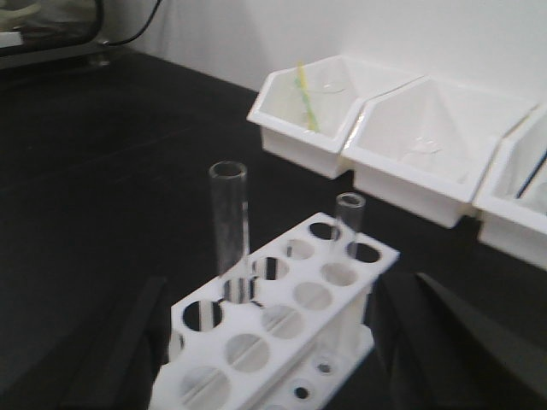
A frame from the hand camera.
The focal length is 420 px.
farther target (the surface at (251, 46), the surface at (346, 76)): the surface at (251, 46)
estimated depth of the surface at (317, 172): 0.605 m
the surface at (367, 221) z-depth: 0.519 m
